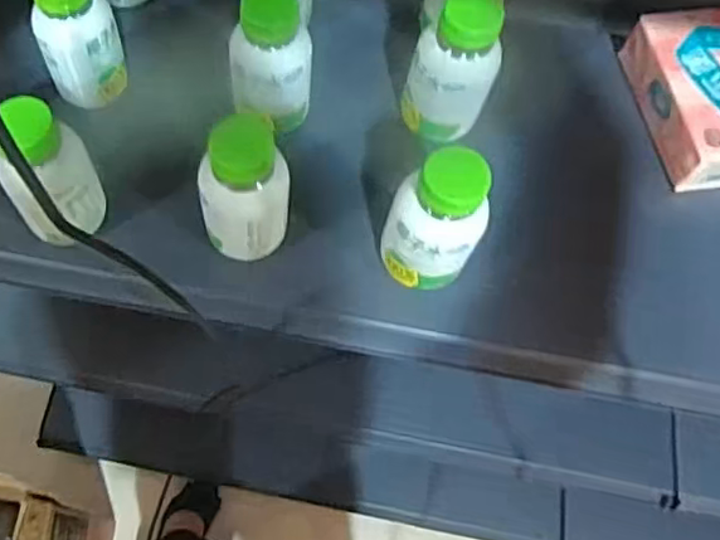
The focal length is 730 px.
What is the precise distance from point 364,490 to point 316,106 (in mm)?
820

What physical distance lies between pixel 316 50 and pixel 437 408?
0.75 m

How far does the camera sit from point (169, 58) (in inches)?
25.23

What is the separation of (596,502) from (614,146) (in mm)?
766

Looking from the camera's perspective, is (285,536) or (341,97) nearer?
(341,97)

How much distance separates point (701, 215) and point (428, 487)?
685mm

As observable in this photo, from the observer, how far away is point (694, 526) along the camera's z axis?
113.2cm

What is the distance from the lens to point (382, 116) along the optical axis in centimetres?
60.3

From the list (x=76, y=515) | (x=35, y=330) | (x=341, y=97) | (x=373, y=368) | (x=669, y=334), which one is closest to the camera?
(x=341, y=97)

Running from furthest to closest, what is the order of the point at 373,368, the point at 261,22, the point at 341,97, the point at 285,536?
the point at 285,536 → the point at 373,368 → the point at 341,97 → the point at 261,22

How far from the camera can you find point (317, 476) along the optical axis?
1247mm

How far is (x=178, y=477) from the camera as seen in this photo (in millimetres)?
1265

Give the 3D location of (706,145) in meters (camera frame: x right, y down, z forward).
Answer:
(0.242, -0.090, 0.553)

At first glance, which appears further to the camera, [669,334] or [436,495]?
[436,495]

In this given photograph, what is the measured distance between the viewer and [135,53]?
25.04 inches

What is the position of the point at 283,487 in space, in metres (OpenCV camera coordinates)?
(-0.131, 0.360, 1.244)

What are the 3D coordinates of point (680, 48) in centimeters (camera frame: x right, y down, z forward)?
(23.9, -16.9, 58.2)

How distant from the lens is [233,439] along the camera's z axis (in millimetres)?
1240

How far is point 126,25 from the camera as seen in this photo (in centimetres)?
62.2

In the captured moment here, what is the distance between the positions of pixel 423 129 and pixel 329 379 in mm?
716

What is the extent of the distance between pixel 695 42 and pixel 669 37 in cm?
1.9

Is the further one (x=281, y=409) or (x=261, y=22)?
(x=281, y=409)

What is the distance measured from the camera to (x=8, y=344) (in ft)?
2.92
